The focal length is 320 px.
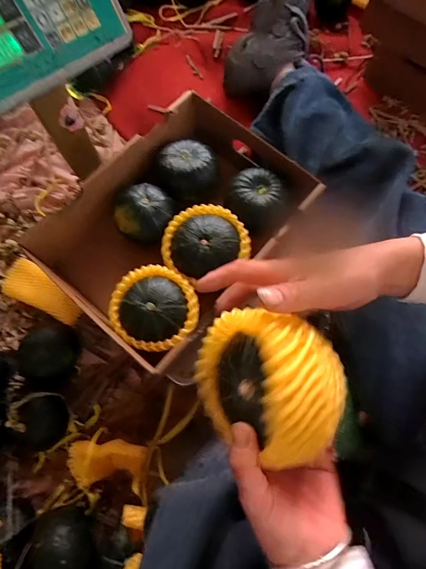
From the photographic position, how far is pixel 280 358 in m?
0.217

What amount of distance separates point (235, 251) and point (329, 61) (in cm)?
60.8

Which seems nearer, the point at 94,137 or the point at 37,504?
the point at 37,504

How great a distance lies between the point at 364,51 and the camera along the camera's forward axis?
0.747m

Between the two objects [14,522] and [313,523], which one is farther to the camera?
[14,522]

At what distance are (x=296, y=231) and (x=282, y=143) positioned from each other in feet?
0.723

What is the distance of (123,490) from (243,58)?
0.814 m

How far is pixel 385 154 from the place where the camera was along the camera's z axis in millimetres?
435

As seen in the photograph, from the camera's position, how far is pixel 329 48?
743 mm

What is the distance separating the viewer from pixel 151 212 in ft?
1.502

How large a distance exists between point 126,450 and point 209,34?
0.882m

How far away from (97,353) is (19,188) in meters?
0.367

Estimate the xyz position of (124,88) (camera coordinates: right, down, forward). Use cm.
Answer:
(-19.5, -43.4, 71.4)

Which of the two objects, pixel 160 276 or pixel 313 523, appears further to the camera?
pixel 160 276

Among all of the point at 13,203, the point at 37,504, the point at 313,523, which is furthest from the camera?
the point at 13,203

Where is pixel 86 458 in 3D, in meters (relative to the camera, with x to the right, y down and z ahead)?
(-0.185, 0.255, 0.472)

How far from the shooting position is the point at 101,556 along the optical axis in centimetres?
42.3

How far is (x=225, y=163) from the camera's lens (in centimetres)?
55.6

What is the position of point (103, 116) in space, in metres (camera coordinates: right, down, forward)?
(-0.237, -0.361, 0.695)

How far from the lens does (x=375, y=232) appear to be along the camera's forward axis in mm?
420

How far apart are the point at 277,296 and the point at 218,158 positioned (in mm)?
403

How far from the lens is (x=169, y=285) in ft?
1.437

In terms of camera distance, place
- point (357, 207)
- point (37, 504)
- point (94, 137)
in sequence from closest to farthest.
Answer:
point (357, 207) → point (37, 504) → point (94, 137)
